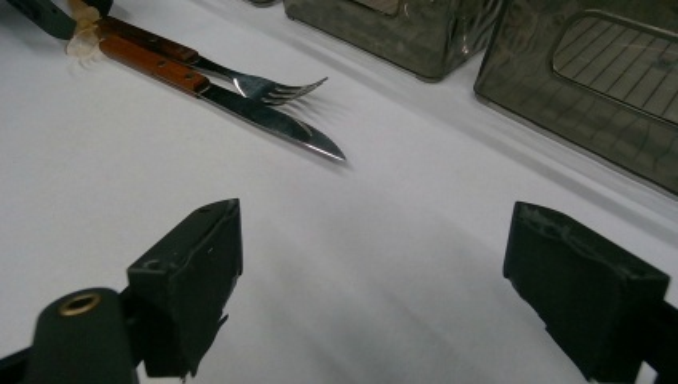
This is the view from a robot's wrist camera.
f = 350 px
| Distance (the surface at 61,236, the surface at 63,144) | 65 millimeters |
| Distance (the surface at 103,223, the surface at 366,79) | 167 millimeters |
| Distance (the surface at 248,357, the surface at 219,213) | 65 millimeters |
